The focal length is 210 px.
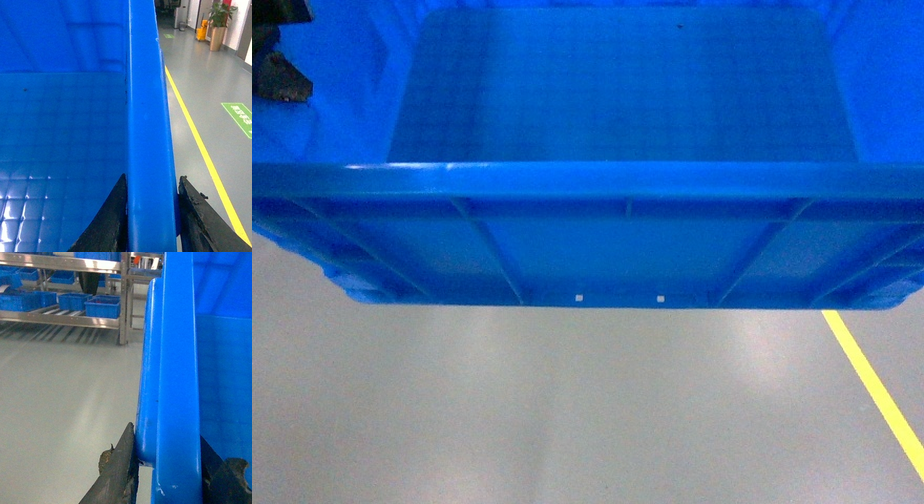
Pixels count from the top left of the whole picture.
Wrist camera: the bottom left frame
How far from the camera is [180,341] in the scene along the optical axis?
3.39 inches

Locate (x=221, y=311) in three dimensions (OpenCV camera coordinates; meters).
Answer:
(0.129, -0.090, 0.278)

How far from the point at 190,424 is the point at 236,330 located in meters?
0.255

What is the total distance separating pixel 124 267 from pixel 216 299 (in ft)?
6.758

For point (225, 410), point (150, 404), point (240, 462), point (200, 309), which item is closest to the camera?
point (240, 462)

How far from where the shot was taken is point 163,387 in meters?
0.080

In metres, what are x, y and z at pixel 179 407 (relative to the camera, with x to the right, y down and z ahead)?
(0.020, 0.011, 0.076)

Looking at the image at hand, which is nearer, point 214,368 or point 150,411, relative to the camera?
point 150,411

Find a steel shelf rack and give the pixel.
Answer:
[49,318]

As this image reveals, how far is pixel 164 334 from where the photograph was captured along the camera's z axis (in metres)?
0.088

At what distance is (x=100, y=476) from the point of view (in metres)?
0.073

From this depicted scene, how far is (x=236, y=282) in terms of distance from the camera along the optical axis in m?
0.229

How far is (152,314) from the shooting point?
108 millimetres

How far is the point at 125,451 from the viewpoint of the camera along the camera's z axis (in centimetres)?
7.8

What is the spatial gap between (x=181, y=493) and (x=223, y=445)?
0.588 feet

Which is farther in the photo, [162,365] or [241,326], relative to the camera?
[241,326]

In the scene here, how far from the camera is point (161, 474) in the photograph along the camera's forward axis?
67mm

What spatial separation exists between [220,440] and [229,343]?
5.15 inches
